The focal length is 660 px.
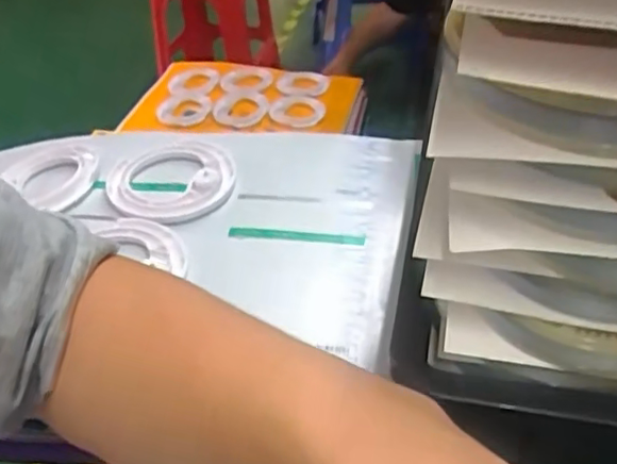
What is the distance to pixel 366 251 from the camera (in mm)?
633

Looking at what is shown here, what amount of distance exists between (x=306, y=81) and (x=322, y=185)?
102.0cm

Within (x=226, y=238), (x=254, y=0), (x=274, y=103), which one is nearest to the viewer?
(x=226, y=238)

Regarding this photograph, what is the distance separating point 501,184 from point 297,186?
0.48 m

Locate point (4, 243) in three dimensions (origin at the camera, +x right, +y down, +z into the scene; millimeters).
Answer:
(-127, 5, 274)

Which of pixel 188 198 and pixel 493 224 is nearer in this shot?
pixel 493 224

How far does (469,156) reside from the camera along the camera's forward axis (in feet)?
0.76

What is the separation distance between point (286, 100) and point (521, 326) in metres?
1.32

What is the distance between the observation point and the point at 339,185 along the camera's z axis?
27.69 inches

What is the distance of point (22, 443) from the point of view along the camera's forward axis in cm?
58.6

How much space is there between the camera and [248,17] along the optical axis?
2041 mm

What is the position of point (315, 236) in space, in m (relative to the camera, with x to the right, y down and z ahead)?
(0.007, 0.005, 0.647)

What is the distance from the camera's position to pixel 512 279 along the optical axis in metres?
0.28

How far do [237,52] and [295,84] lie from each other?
54.1 centimetres

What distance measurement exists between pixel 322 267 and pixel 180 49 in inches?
63.92

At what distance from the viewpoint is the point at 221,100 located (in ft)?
5.14

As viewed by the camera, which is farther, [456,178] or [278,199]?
[278,199]

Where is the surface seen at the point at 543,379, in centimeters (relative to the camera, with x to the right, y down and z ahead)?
(10.8, 6.8, 30.1)

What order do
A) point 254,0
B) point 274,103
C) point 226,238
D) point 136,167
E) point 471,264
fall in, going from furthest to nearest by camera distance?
point 254,0 > point 274,103 > point 136,167 > point 226,238 > point 471,264

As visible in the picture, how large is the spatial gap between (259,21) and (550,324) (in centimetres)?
196.7

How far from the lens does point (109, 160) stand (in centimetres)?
74.5

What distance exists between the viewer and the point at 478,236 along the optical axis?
0.832 feet

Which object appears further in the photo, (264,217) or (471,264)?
(264,217)
